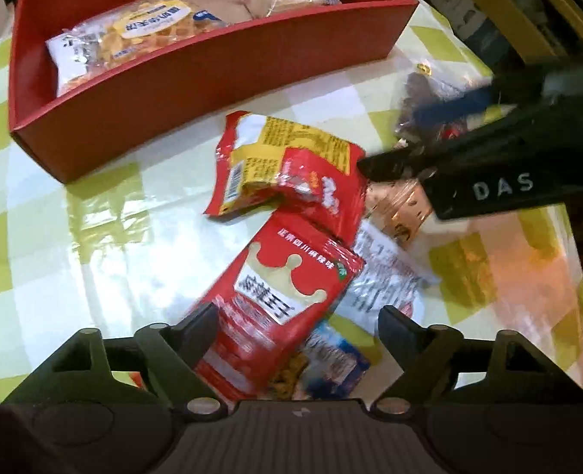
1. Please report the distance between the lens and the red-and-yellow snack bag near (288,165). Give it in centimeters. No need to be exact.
17
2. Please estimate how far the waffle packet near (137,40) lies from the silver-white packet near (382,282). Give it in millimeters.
220
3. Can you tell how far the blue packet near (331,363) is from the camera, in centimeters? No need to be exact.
17
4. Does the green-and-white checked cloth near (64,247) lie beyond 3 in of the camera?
yep
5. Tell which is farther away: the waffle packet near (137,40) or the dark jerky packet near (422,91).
dark jerky packet
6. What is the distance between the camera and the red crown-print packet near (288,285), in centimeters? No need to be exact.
16
